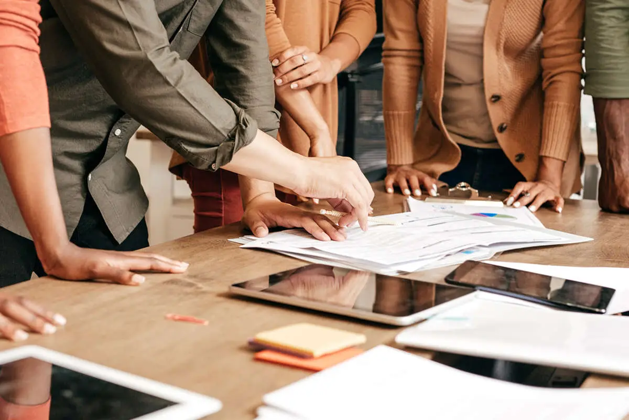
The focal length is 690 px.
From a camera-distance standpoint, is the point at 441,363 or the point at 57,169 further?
the point at 57,169

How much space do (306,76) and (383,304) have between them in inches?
36.4

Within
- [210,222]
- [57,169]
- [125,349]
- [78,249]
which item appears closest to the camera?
[125,349]

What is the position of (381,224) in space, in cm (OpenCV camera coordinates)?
(12, 3, 123)

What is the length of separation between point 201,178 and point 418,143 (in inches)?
28.1

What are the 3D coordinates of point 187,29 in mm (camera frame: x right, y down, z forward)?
(-219, -310, 1188)

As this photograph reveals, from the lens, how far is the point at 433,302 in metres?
0.74

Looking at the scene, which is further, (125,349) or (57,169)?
(57,169)

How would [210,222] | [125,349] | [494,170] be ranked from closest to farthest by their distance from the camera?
[125,349]
[210,222]
[494,170]

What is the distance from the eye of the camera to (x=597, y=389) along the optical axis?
0.52 metres

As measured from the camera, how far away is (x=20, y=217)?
1.12 metres

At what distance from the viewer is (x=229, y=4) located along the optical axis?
1.21m

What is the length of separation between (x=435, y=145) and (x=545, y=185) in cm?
37

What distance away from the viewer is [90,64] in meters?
0.93

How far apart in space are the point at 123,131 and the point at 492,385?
879mm

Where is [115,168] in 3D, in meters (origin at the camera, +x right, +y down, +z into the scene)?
(-0.38, -0.08, 1.31)

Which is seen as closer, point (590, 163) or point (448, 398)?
point (448, 398)

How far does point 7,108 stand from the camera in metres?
0.83

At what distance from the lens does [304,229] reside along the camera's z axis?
1189 millimetres

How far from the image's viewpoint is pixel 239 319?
2.35 feet

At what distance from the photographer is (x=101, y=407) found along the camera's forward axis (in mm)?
481

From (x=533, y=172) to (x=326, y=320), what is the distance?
4.04 feet

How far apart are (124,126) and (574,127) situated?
1.13 meters
